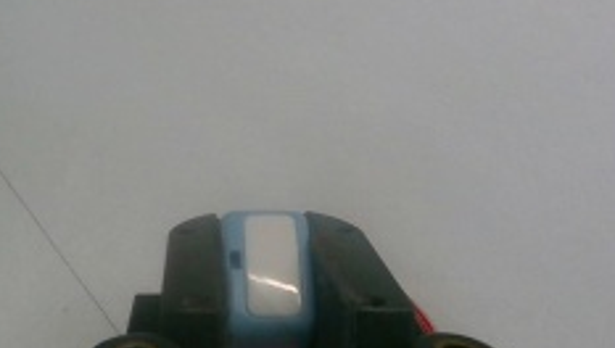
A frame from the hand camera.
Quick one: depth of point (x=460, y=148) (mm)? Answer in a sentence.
It's 208 millimetres away.

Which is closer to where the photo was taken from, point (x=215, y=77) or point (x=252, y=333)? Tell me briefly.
Point (x=252, y=333).

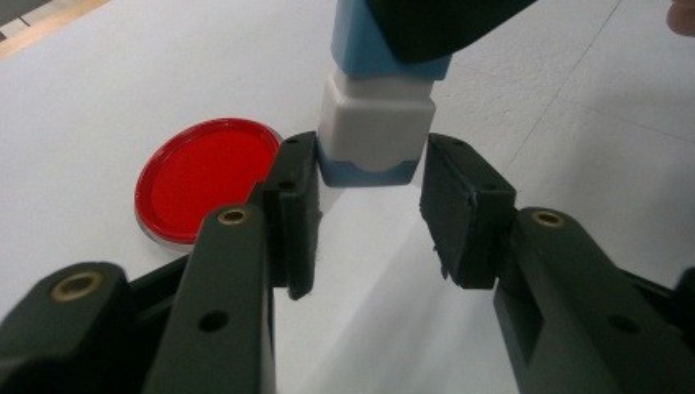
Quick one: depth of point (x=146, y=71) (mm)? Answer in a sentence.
It's 263 millimetres away.

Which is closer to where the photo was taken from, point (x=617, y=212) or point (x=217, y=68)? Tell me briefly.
Point (x=617, y=212).

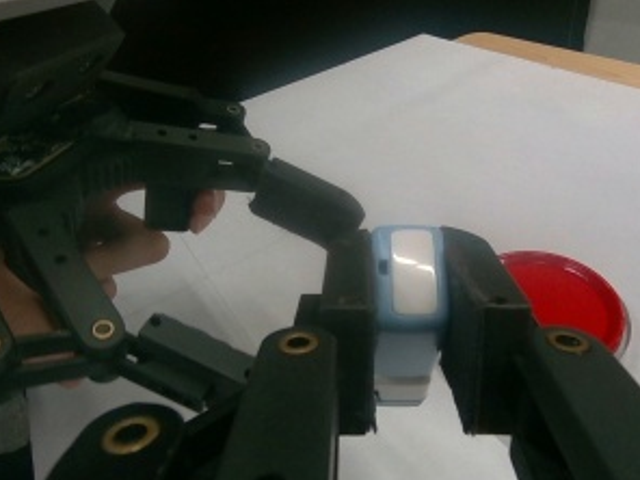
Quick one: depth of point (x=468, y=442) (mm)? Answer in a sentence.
It's 186 millimetres away.

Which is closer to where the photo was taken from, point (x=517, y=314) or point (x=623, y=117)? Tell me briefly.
Point (x=517, y=314).

